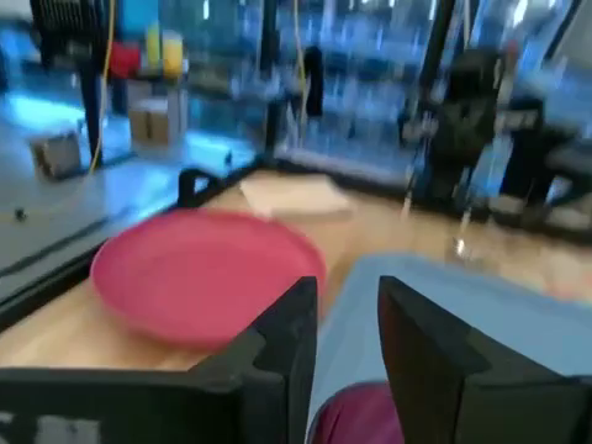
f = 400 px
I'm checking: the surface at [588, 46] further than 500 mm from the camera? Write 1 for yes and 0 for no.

1

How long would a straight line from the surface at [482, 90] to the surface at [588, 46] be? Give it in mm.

863 mm

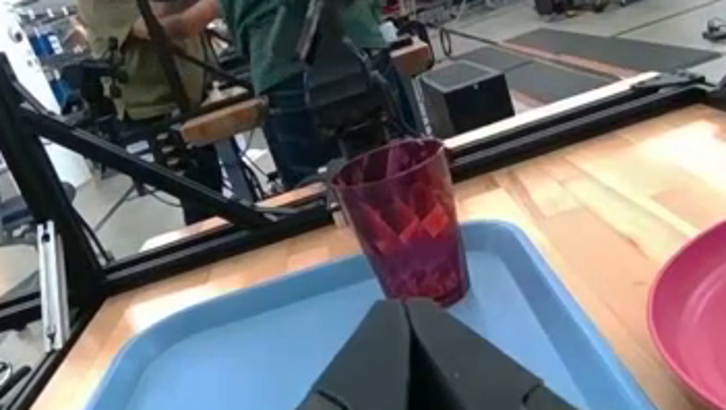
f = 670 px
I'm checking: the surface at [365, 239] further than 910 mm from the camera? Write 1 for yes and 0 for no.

0

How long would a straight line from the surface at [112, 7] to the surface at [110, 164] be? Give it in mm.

1447 mm

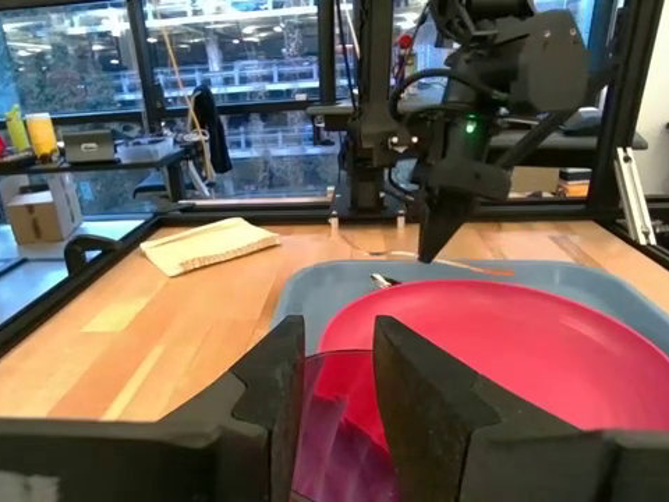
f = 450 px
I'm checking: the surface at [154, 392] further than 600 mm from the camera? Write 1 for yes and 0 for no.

0

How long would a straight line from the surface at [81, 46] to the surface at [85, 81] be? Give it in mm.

235 mm

